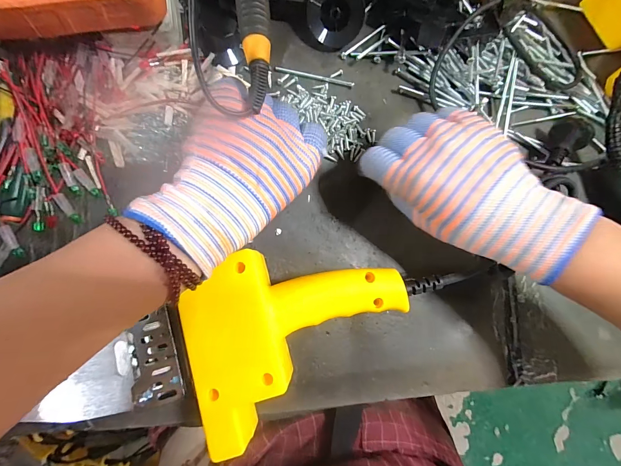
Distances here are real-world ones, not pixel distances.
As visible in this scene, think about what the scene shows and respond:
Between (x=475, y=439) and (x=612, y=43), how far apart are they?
3.970 feet

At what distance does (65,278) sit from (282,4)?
27.5 cm

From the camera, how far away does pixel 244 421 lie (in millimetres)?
206

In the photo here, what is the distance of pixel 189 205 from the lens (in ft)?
0.57

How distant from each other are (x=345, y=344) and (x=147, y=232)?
0.601 feet

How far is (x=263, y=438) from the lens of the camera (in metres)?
0.29

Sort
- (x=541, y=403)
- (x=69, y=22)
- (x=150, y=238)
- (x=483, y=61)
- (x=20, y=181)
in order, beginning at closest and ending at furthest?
(x=150, y=238) → (x=69, y=22) → (x=20, y=181) → (x=483, y=61) → (x=541, y=403)

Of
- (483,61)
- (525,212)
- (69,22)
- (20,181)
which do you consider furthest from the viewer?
(483,61)

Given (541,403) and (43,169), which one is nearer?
(43,169)

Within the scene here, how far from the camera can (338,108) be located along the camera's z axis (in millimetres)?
274

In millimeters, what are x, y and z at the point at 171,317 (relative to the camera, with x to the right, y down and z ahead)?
(-94, 57, 212)

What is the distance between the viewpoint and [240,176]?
0.18 m

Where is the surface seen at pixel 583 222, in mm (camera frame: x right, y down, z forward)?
(157, -7, 174)

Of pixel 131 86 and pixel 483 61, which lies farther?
pixel 483 61

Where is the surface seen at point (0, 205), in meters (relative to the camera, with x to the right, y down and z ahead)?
(-0.231, -0.021, 0.234)

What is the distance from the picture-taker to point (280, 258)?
0.27m

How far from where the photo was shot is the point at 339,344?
267 mm

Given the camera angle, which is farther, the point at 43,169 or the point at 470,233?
the point at 43,169

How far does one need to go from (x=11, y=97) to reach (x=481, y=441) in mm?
1422

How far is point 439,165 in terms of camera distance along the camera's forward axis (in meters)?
0.19

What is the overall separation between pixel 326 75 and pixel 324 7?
0.06m

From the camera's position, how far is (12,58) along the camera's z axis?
0.24 metres

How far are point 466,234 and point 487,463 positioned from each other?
1.27m
